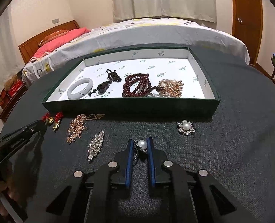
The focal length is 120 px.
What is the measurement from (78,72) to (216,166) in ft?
1.284

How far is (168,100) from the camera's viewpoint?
0.434ft

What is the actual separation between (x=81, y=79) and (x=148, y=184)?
0.886ft

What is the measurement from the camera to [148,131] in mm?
146

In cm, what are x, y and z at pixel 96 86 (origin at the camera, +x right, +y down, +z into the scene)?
(-9.2, -5.7, 24.0)

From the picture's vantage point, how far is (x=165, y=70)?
24.0cm

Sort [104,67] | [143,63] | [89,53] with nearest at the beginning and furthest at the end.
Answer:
1. [143,63]
2. [104,67]
3. [89,53]

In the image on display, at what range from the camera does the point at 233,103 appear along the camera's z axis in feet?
0.494

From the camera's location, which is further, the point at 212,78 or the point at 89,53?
the point at 89,53

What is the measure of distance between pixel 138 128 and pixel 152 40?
1.586 ft

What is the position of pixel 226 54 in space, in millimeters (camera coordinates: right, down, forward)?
(394, -261, 345)

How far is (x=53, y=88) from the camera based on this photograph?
0.224 m

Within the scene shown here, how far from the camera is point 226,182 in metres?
0.080

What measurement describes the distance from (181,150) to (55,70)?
623mm

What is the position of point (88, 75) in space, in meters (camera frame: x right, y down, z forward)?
(-0.137, -0.102, 0.288)

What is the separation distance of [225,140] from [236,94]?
0.120 m

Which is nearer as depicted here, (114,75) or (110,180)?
(110,180)

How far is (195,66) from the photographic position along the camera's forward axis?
0.717 ft

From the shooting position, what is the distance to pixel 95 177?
0.197ft

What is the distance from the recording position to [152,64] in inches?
10.48

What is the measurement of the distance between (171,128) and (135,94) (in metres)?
0.079

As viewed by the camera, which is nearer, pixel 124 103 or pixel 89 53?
pixel 124 103

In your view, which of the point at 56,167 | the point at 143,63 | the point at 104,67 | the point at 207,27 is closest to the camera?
the point at 56,167
